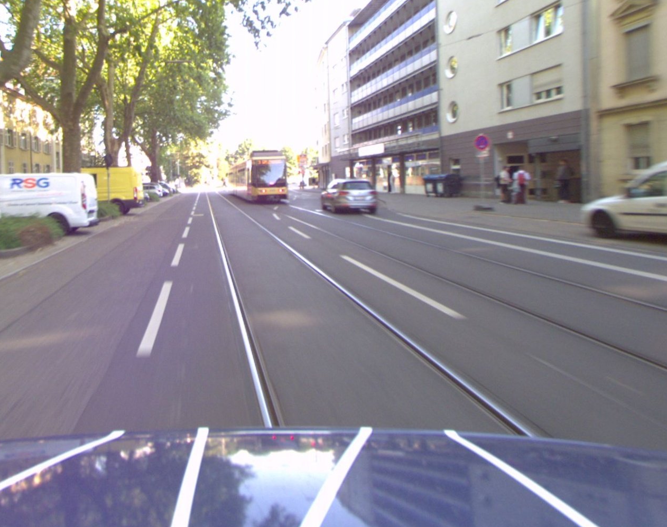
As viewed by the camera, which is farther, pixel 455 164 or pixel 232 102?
pixel 232 102

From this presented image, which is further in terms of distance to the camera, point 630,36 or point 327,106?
point 327,106

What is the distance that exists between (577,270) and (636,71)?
14.6m

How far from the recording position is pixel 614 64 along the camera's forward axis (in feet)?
67.1

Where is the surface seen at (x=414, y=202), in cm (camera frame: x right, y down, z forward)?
(385, -332, 2703)

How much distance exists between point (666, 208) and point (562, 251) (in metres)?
2.01

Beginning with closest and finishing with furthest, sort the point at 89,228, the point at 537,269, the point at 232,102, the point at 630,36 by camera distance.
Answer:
the point at 537,269 → the point at 89,228 → the point at 630,36 → the point at 232,102

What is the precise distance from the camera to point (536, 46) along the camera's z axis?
24.0 metres

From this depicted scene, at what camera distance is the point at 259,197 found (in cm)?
2939

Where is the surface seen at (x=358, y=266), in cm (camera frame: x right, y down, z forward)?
(31, 2, 905)

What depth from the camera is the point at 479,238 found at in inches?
509

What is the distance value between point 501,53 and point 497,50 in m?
0.27

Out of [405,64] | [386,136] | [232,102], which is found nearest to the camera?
[405,64]

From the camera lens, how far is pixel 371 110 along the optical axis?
147 feet

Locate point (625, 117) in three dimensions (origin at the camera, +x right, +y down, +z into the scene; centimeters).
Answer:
(1012, -552, 2035)

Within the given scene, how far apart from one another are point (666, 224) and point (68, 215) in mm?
14053

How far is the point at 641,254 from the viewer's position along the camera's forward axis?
10708 millimetres

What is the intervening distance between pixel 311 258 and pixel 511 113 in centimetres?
2017

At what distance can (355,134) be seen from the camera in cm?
5083

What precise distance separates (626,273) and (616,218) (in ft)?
12.4

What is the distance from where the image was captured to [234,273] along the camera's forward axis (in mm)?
8284

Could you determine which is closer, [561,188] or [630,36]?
[630,36]

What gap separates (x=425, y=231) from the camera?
14.3m
